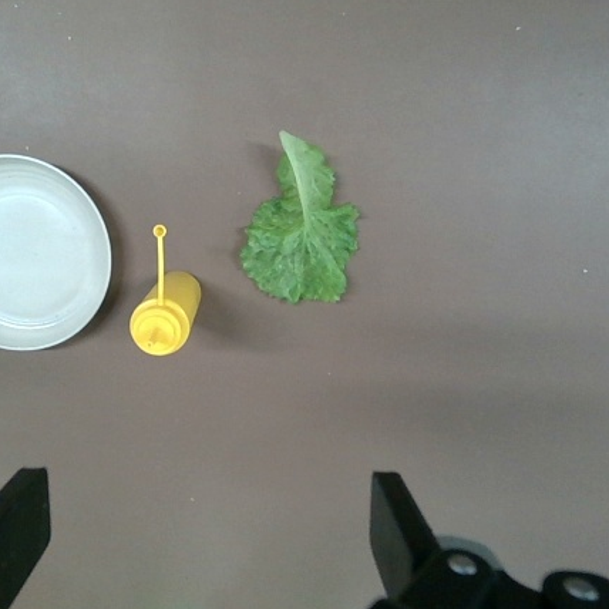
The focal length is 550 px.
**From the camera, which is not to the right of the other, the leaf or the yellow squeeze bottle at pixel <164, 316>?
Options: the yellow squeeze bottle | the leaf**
the yellow squeeze bottle

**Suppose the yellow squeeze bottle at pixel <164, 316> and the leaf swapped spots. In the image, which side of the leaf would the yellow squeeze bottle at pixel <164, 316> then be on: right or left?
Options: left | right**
right

